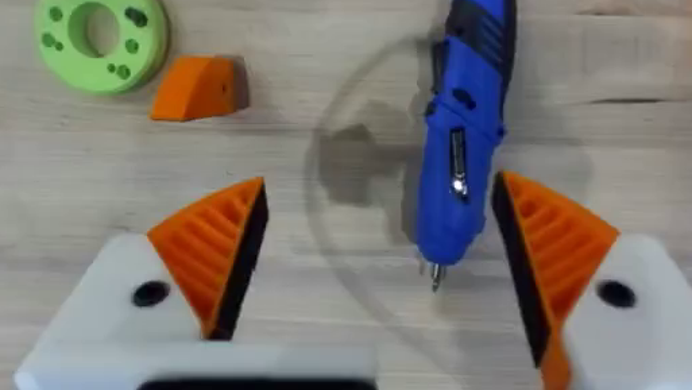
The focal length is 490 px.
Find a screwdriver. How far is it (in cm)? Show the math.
Position in the image: (463, 124)
Edges: (426, 118), (503, 128)
Span in pixels = sqrt((503 - 426)^2 + (128 - 118)^2) = 78 px
Actual span ≈ 5.2 cm
Depth = focal length * actual span / span in pixels = 490 * 5.2 / 78 = 32.7 cm
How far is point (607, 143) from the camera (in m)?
0.36
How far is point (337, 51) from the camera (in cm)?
35.7
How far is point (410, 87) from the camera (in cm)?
35.8
